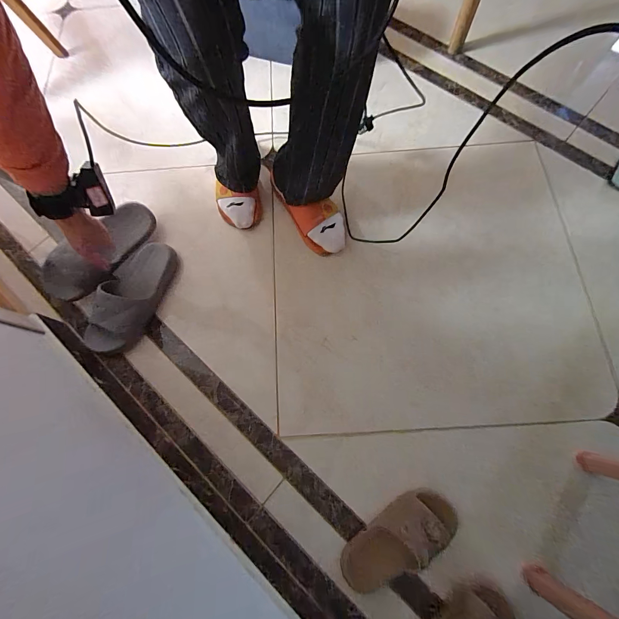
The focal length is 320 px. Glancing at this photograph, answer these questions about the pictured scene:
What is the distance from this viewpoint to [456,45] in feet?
2.986

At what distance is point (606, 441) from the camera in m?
0.573

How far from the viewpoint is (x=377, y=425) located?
62.8cm

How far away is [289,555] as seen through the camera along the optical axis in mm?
572

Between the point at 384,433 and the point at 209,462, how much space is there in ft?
1.143

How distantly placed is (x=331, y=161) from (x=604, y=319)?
2.100ft

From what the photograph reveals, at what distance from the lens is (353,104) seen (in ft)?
1.587

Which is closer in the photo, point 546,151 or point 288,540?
point 288,540

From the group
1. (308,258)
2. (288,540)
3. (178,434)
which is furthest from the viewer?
(308,258)

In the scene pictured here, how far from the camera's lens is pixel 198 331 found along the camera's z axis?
725 mm

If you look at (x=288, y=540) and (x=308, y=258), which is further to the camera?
(x=308, y=258)

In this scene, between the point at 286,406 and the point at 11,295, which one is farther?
the point at 11,295

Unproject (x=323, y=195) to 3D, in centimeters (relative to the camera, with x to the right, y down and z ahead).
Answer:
(2.9, -24.5, 69.1)

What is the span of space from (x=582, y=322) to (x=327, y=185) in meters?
0.601

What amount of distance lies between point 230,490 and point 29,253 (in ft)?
2.415

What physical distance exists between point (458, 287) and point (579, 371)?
0.278 metres

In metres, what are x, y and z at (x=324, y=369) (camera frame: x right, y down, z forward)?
(0.031, 0.123, 0.663)

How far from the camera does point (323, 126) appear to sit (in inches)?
20.44

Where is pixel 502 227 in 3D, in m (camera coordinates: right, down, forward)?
(0.454, -0.193, 0.758)

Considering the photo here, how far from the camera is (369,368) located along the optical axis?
2.197ft

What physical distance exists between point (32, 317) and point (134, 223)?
281 millimetres

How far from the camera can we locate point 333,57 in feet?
1.395

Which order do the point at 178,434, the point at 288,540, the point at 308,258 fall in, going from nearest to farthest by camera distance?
the point at 288,540 → the point at 178,434 → the point at 308,258
